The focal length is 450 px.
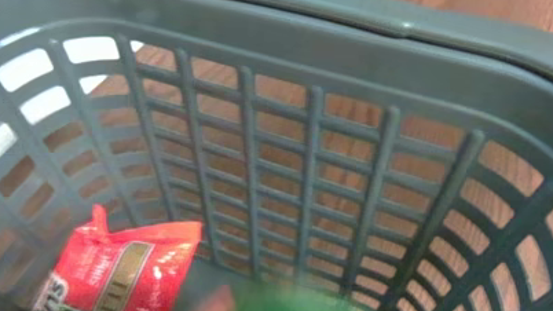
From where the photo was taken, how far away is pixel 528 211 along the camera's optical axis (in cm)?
17.4

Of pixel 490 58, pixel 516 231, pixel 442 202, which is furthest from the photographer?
pixel 442 202

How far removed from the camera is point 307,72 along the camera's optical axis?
0.195 metres

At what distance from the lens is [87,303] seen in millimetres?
248

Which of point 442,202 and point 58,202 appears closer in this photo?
point 442,202

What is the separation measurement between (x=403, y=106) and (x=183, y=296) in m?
0.245

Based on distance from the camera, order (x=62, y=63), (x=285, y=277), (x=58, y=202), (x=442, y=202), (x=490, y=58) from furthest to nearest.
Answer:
1. (x=285, y=277)
2. (x=58, y=202)
3. (x=62, y=63)
4. (x=442, y=202)
5. (x=490, y=58)

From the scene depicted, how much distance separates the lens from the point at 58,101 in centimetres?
24.1

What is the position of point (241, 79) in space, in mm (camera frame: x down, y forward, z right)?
(-36, 214, -17)

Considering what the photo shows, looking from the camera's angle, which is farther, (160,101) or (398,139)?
(160,101)

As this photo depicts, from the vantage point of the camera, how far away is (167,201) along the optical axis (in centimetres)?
30.9

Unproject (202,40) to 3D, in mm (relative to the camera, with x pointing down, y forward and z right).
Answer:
(-53, 209, -34)

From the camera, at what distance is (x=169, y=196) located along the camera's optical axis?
1.000 ft

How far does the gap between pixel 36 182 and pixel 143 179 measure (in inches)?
2.58

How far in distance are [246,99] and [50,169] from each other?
0.125 metres

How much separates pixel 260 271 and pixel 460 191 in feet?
0.595

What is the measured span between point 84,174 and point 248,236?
0.114m

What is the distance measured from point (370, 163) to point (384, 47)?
6.4cm

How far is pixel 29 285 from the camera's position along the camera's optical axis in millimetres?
262

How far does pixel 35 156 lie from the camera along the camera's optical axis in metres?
0.243

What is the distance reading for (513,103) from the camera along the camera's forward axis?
16.2cm

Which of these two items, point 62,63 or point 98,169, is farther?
point 98,169

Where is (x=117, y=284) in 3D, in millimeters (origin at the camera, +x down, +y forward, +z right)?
(75, 254, -93)
